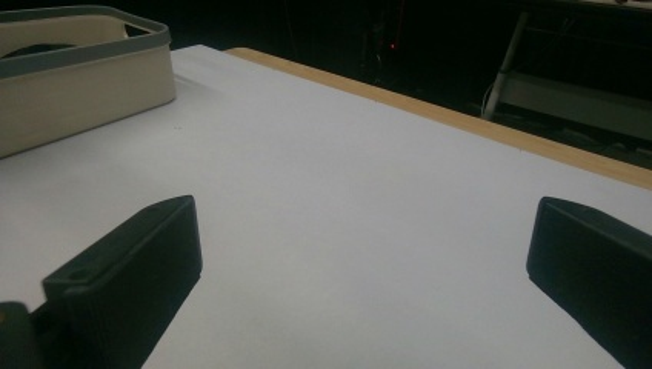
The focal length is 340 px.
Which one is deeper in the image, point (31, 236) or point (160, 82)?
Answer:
Point (160, 82).
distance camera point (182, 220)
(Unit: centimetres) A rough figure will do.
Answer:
8cm.
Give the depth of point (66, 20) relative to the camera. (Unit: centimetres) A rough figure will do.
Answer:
47cm.
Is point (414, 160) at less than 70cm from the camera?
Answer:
Yes.
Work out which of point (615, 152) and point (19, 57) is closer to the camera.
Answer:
Point (19, 57).
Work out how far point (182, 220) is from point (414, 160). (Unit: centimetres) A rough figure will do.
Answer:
32cm.
